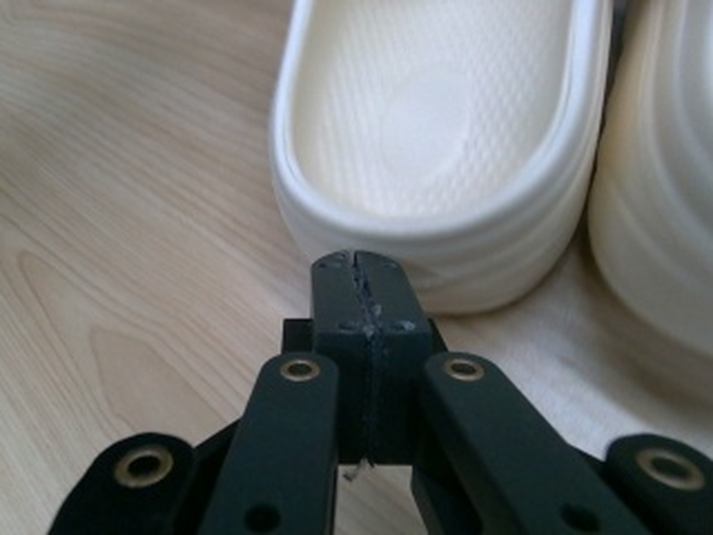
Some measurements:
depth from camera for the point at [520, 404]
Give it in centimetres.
6.7 cm

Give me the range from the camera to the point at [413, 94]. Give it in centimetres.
14.4 cm

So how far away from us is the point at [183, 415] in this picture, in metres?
0.143 m

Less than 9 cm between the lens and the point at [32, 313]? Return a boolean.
false

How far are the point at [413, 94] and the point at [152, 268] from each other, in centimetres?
10.8 cm

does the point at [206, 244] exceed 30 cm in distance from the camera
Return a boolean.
false

